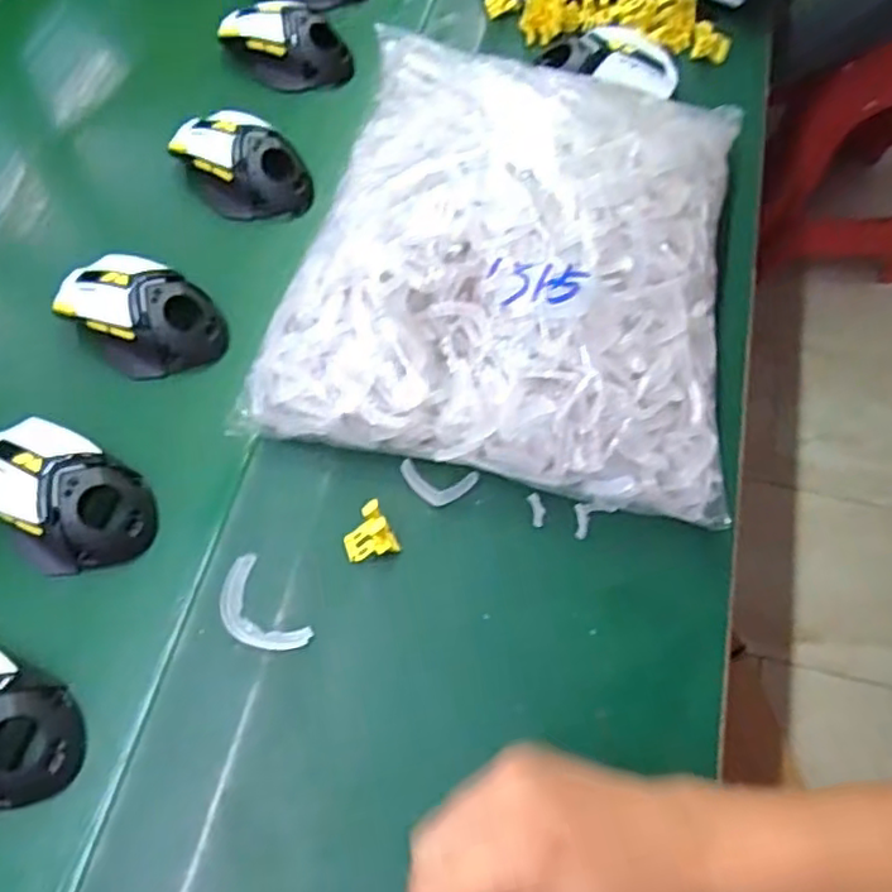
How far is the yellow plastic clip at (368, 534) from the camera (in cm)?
43.1
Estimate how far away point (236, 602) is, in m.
0.422
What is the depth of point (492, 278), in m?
0.450
